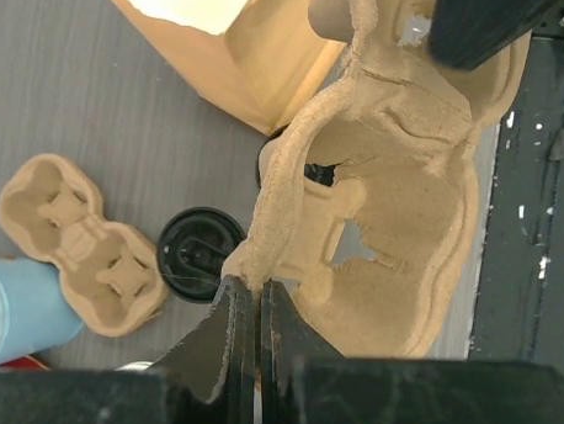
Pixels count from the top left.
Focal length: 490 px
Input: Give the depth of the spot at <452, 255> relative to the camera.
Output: 18.8 cm or so.
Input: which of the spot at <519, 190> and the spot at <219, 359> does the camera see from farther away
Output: The spot at <519, 190> sits farther back.
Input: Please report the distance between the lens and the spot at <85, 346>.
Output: The depth is 54.7 cm.
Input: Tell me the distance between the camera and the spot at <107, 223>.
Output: That's 49.7 cm.
